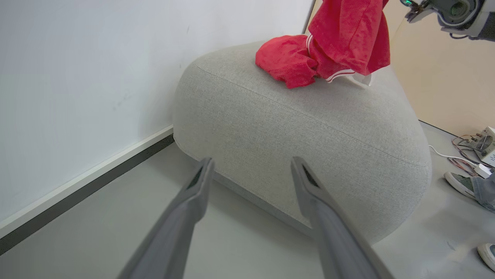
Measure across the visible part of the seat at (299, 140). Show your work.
Physical size ~ 52.8 cm
Edge pixels: (173, 115), (431, 167)
Size in the image = sqrt((431 - 173)**2 + (167 - 115)**2) = 263 px
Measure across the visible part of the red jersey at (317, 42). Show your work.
Physical size ~ 23.1 cm
Edge pixels: (256, 53), (388, 30)
Size in the image = sqrt((388 - 256)**2 + (53 - 30)**2) = 134 px
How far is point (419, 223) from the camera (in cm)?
62.2
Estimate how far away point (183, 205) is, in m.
0.074
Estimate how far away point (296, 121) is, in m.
0.337
